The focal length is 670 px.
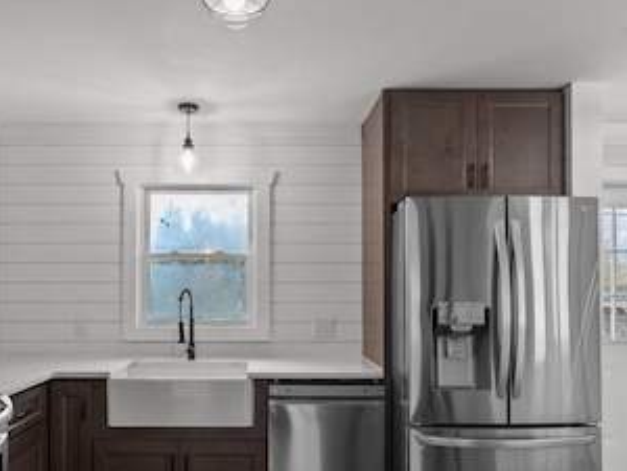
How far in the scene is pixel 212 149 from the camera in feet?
14.2

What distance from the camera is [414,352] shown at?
321 centimetres

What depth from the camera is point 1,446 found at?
2.48 m

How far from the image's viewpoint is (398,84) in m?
3.63

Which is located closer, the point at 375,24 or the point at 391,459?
the point at 375,24

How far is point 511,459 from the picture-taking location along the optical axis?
10.4ft

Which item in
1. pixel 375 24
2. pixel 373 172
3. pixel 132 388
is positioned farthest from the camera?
pixel 373 172

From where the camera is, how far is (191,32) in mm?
2856

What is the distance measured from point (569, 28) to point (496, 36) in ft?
0.94

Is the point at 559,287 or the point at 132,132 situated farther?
the point at 132,132

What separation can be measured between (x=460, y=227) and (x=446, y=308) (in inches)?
15.5

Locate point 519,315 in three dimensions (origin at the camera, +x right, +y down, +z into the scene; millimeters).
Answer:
(967, 386, 3250)

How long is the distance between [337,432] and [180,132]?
212 cm

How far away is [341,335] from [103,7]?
2.47m

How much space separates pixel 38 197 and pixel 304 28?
2.26 meters

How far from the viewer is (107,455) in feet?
11.1

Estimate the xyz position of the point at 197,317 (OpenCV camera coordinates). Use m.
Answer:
(-0.75, 0.53, 4.24)

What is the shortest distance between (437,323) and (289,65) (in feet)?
4.66

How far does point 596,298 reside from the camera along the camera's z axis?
331cm

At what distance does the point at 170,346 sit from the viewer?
13.8 feet

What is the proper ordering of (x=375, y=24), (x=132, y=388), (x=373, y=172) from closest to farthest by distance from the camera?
1. (x=375, y=24)
2. (x=132, y=388)
3. (x=373, y=172)

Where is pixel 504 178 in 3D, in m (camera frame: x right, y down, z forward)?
(1.00, -0.29, 3.70)
